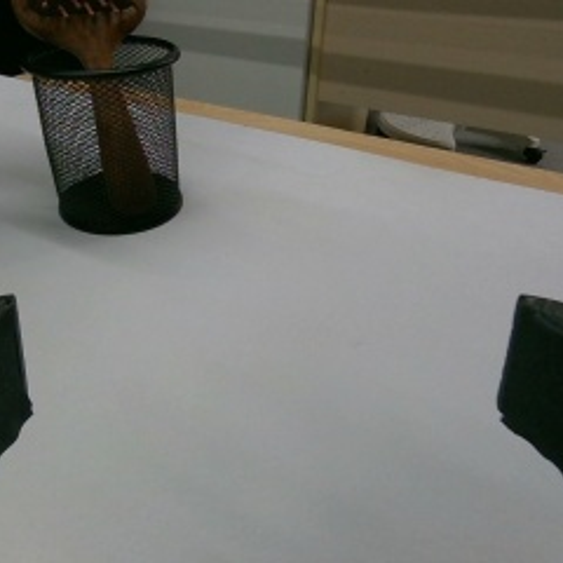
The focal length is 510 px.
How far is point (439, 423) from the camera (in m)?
0.199
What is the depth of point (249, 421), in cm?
20.0
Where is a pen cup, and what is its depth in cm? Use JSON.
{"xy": [106, 109], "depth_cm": 27.6}
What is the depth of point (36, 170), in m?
0.395
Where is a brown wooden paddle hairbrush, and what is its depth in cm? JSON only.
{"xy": [85, 26], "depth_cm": 29.4}
